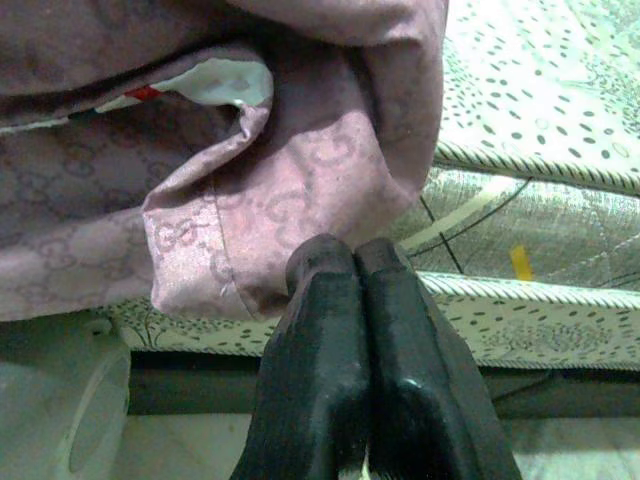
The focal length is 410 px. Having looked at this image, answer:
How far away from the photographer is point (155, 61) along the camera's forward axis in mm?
113

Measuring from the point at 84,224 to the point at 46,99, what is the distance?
4.2 centimetres

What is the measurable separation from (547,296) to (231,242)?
22.4 cm

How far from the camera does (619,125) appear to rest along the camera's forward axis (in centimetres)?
23.7

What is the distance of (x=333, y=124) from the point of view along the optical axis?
0.12 meters

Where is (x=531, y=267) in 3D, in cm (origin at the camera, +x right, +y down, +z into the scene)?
(12.4, 1.8, 23.7)

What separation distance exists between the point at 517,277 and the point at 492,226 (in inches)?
1.91

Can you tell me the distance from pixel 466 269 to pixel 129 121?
7.25 inches

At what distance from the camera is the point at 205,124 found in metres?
0.14

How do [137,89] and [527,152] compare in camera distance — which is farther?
[527,152]

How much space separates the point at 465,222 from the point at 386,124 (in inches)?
3.93

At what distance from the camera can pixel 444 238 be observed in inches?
8.44

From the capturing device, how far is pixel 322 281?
7.0cm

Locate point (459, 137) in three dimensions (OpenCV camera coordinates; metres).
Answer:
(0.067, -0.047, 0.194)

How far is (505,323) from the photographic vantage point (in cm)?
28.7

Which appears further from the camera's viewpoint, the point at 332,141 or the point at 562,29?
the point at 562,29

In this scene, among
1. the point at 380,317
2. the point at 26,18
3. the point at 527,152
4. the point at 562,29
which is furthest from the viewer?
the point at 562,29

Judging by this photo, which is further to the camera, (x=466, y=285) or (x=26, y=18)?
(x=466, y=285)

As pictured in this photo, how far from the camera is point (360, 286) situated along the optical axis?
78mm

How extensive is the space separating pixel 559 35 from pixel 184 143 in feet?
0.94

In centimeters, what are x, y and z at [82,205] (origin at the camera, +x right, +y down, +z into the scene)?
(-8.3, -1.1, 14.4)

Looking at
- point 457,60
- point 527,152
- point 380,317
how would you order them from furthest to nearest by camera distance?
point 457,60
point 527,152
point 380,317

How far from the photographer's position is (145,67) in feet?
0.37
